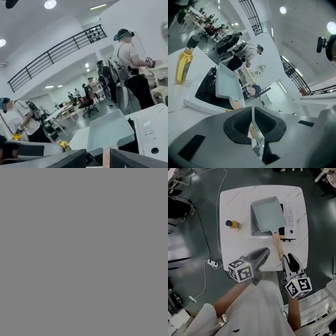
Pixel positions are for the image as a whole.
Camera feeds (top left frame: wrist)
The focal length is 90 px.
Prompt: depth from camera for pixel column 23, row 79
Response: About 4.81 m

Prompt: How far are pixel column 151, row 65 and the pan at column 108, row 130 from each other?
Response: About 1.28 m

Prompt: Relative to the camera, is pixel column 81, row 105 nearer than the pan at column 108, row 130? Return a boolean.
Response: False

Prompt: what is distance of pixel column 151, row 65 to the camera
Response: About 1.16 m

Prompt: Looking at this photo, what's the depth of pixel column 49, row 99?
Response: About 6.08 m

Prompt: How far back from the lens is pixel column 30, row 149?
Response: About 0.12 m

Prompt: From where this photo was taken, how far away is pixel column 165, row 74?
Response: About 1.43 m

